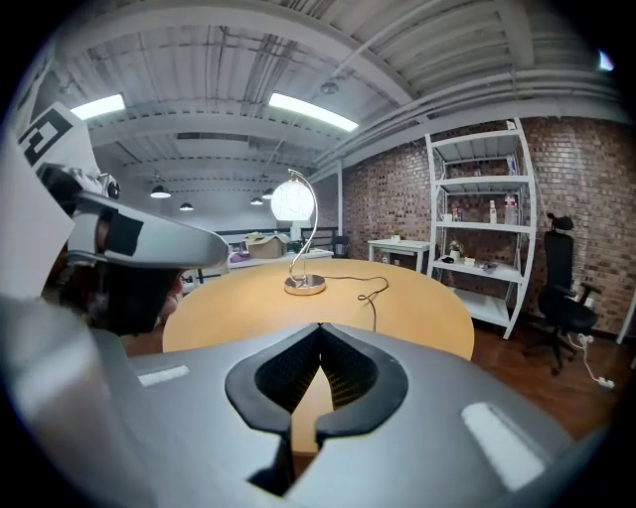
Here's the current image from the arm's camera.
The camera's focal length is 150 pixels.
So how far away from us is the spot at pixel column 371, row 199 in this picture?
2.70 metres
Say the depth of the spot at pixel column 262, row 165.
3.80 metres
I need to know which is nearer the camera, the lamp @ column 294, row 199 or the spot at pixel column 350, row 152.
The lamp @ column 294, row 199
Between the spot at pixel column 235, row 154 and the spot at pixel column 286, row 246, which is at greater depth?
The spot at pixel column 235, row 154
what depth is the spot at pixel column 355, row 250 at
3.21 metres
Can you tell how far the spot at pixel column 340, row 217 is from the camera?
3.40 metres
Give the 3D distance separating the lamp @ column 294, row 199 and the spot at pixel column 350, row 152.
3.39 metres
